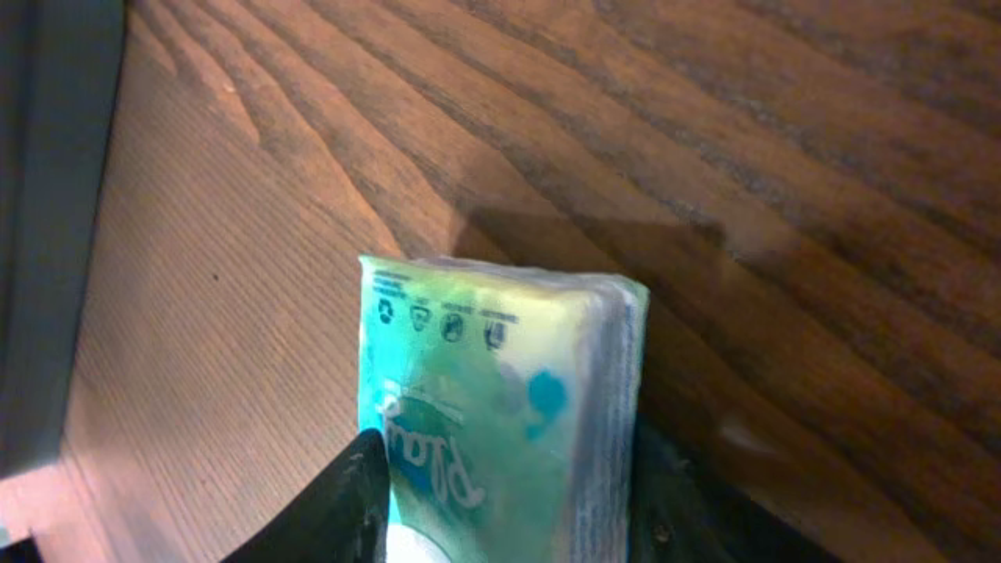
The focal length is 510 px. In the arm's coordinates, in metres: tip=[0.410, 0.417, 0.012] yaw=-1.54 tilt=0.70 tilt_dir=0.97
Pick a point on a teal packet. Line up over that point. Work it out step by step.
Teal packet: pixel (502, 344)
Where the gripper would land: (494, 465)
Error right in the image ≈ 0.011 m
Error up in the image ≈ 0.026 m
Image right, in the arm's axes = (cos(yaw), sin(yaw)) = (cos(-1.54), sin(-1.54)) = (0.031, -1.000)
Image up, in the arm's axes = (-sin(yaw), cos(yaw)) = (1.000, 0.031)
Move = error right × image right + error up × image up = 0.011 × (0.031, -1.000) + 0.026 × (1.000, 0.031) = (0.026, -0.010) m
New position = tip + move = (0.410, 0.417) + (0.026, -0.010) = (0.436, 0.407) m
Length of the move = √(0.026² + (-0.010)²) = 0.028 m
Already lined up (within 0.02 m)? 0.028 ≥ 0.02, so no
